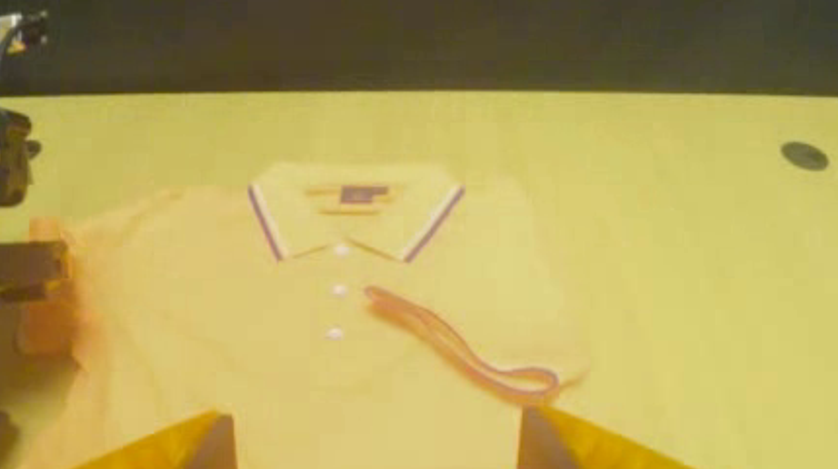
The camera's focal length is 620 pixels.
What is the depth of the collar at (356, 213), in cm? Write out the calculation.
Actual size: about 15.2 cm
Edge pixels: (256, 213), (449, 213)
Size in pixels = 449 - 256 = 193 px
Distance from the camera = focal length * actual size / size in pixels = 620 * 15.2 / 193 = 48.8 cm
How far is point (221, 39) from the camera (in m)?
0.673
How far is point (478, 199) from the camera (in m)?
0.486
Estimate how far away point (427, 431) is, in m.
0.317
